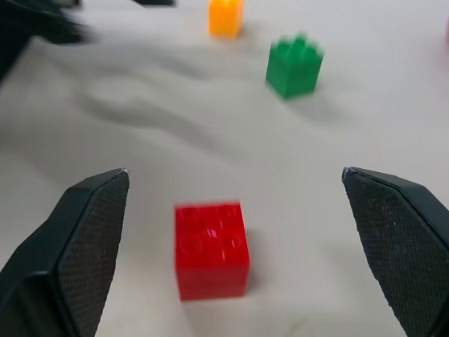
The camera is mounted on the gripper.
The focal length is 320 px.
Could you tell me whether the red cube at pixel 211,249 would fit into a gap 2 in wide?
yep
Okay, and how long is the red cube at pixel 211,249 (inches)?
1.8 in
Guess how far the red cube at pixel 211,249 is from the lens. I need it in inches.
5.2 in
